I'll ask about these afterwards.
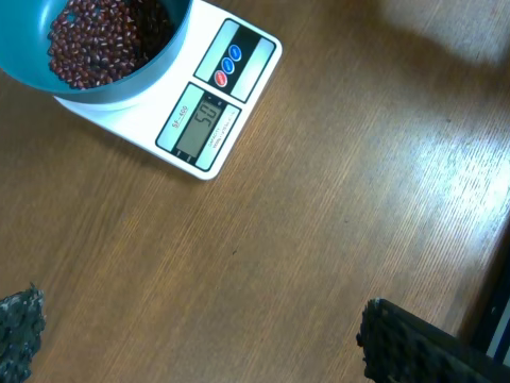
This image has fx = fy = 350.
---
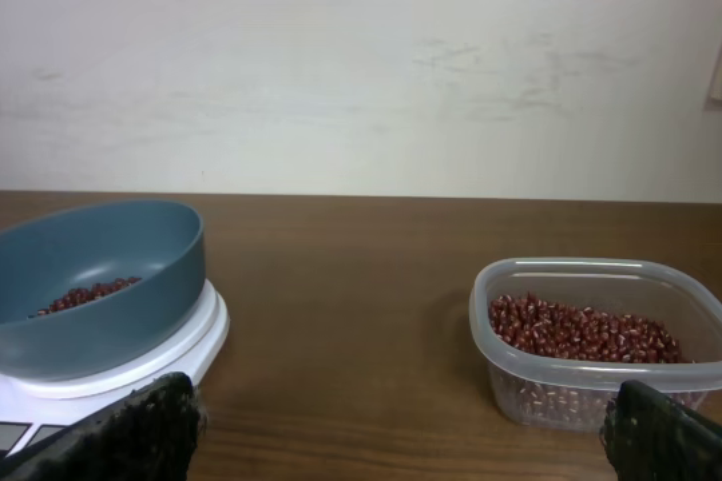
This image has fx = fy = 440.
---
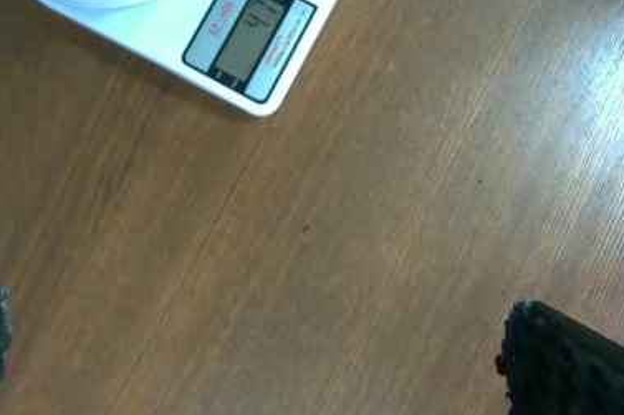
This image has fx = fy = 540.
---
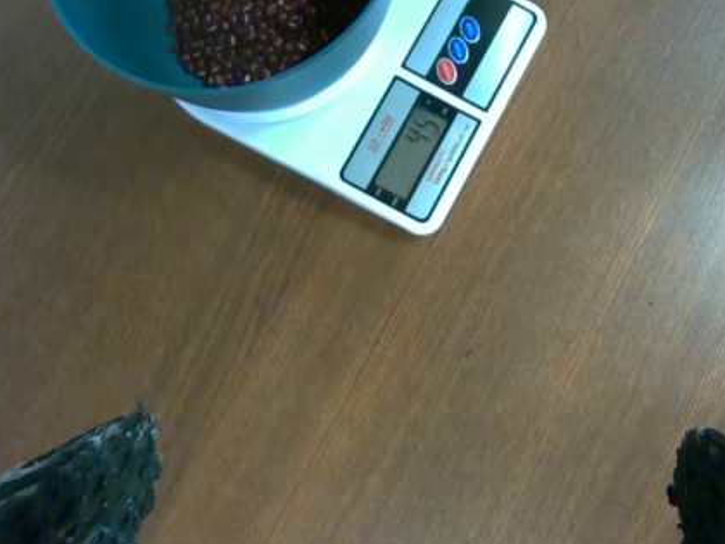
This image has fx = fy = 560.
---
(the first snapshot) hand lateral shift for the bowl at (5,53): left 15.4 centimeters
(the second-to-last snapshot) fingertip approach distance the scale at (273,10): 24.7 centimeters
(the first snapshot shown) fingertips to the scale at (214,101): 25.2 centimeters
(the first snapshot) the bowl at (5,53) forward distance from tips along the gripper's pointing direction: 21.0 centimeters
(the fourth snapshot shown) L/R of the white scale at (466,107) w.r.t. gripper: right
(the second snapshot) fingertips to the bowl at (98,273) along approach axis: 25.3 centimeters
